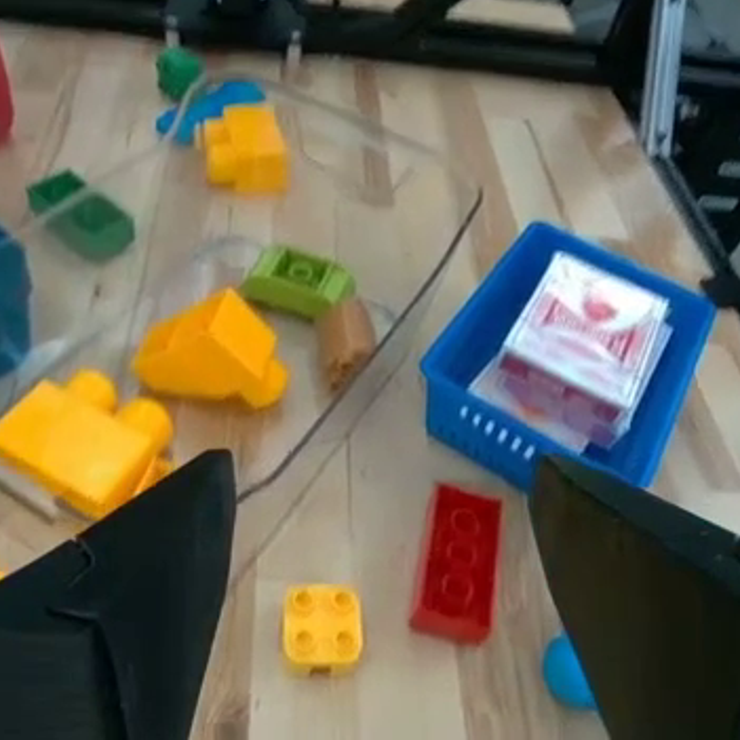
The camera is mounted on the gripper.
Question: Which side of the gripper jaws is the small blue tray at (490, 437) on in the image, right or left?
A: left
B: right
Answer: B

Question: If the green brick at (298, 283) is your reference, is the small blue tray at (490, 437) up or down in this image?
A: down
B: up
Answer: A

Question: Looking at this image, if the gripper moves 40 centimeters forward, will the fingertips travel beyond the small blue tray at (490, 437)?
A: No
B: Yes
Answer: B

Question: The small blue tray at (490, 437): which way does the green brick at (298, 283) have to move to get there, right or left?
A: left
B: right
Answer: B

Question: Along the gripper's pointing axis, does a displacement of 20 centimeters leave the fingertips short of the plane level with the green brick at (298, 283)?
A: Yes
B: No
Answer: A

